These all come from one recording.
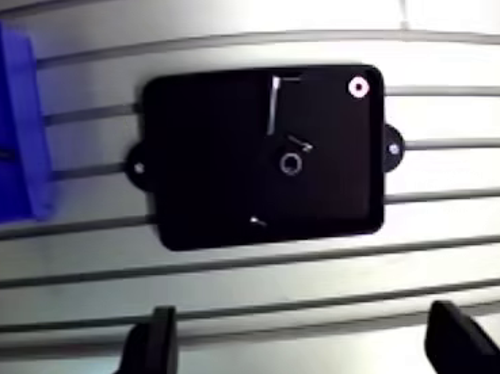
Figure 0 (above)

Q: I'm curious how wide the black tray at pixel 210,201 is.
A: 15.2 cm.
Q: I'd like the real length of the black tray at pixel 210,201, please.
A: 24.7 cm.
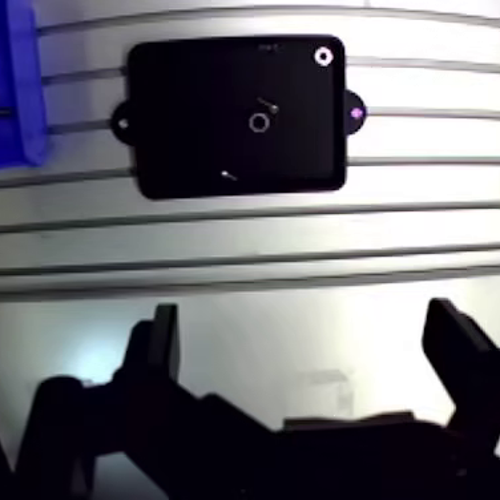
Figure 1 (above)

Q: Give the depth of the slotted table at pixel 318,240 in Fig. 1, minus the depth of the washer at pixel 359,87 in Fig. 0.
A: 10.7 cm.
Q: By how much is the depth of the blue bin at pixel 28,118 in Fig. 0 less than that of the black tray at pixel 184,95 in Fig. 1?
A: 8.2 cm.
